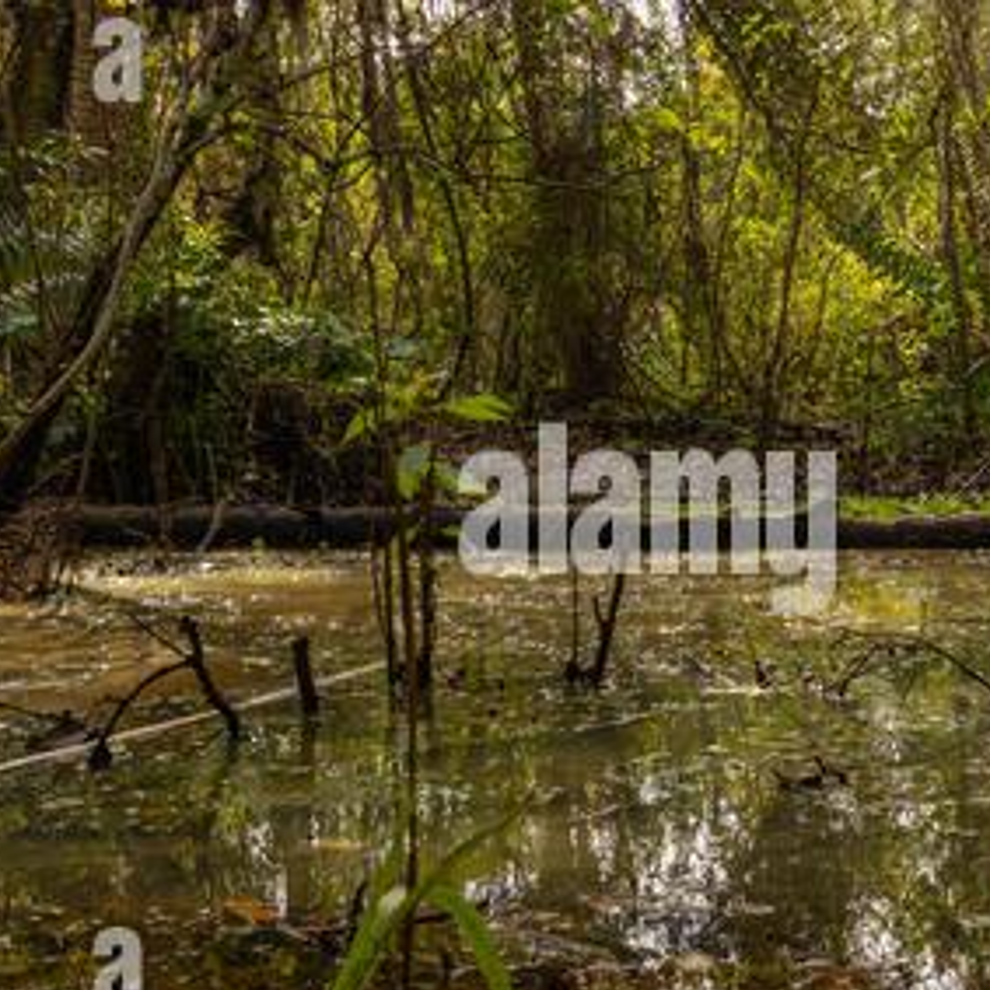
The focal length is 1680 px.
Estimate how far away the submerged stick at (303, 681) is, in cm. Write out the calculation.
Edge pixels: (298, 633), (312, 718)
True size ≈ 18.6 cm
Size in the image = sqrt((312 - 298)^2 + (718 - 633)^2) = 86 px
Distance from the camera = focal length * true size / size in the image = 1680 * 18.6 / 86 = 363.3 cm
